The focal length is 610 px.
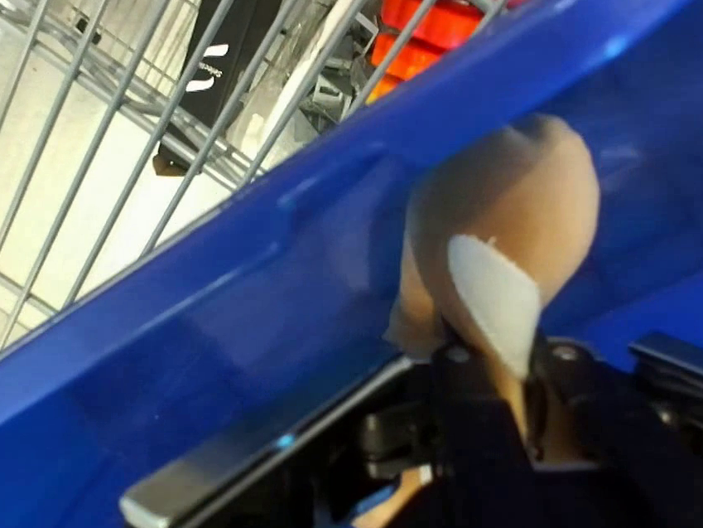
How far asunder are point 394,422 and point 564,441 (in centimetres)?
3.2

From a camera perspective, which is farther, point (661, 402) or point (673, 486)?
point (661, 402)

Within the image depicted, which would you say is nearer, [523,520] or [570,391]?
[523,520]

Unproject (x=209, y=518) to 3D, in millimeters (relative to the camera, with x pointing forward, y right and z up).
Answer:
(85, -20, -35)

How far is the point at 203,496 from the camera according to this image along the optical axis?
0.088m

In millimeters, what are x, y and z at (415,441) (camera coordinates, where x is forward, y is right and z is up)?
(123, 13, -36)

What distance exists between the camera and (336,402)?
0.110 meters

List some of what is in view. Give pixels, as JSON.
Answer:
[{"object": "bread", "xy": [508, 191]}]

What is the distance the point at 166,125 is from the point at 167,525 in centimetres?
20.5

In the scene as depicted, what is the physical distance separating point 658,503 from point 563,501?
0.014m

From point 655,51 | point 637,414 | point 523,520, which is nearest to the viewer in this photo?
point 523,520

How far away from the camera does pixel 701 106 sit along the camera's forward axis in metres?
0.177

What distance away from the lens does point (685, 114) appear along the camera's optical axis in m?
0.179

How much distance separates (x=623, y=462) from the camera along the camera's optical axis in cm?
8.7

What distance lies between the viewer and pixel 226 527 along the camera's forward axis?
85 millimetres

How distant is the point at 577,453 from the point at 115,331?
9.0cm

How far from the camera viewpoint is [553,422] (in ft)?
0.378

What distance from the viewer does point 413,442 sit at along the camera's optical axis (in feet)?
0.404
